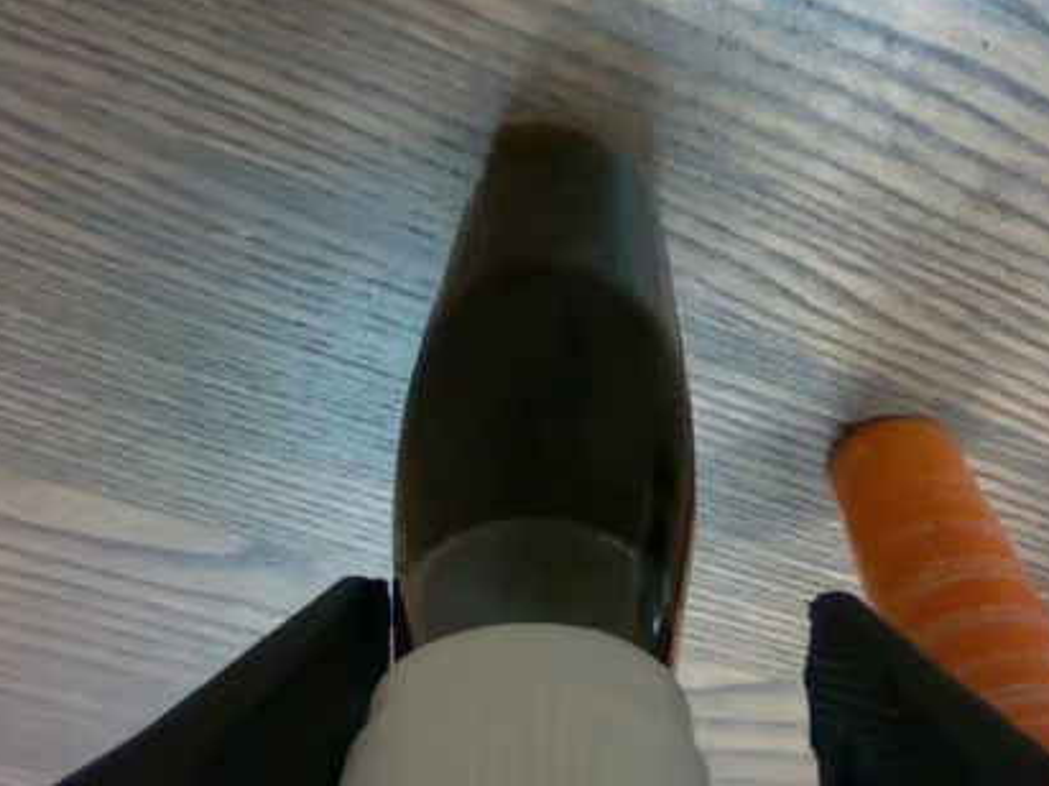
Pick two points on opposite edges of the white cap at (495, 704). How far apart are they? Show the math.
Real size ≈ 2.6 cm
Opposite edges: (373, 704), (687, 704)
Size in the image = 687 - 373 = 314 px
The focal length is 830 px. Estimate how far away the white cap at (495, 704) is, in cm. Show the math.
Depth = focal length * real size / size in the image = 830 * 2.6 / 314 = 6.9 cm
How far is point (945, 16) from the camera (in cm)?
12.7
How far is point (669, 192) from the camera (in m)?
0.14
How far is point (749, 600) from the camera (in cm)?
19.7
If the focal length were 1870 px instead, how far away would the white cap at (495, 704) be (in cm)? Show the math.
Depth = focal length * real size / size in the image = 1870 * 2.6 / 314 = 15.5 cm
